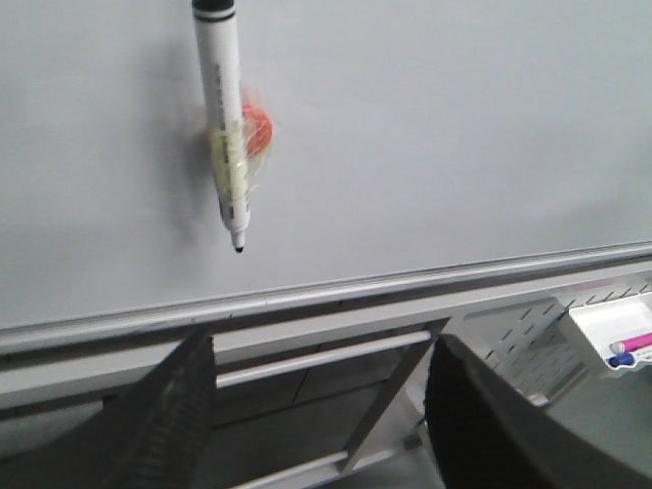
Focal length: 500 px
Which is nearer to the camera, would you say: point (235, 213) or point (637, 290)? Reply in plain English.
Between point (235, 213) and point (637, 290), the one closer to the camera is point (235, 213).
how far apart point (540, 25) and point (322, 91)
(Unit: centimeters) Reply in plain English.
A string stretched from point (540, 25) to point (322, 91) would measure 12.3 centimetres.
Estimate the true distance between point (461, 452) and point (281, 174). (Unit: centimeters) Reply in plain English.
Point (281, 174) lies at a distance from point (461, 452) of about 19.5 centimetres.
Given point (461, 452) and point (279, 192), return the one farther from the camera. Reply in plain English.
From the camera's viewpoint, the farther of point (461, 452) and point (279, 192) is point (279, 192).
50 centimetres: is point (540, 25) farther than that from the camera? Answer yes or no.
No.
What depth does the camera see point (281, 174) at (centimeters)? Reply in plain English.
Point (281, 174) is at a depth of 26.8 centimetres.
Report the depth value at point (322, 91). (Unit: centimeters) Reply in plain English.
By my estimate, point (322, 91) is 24.0 centimetres from the camera.
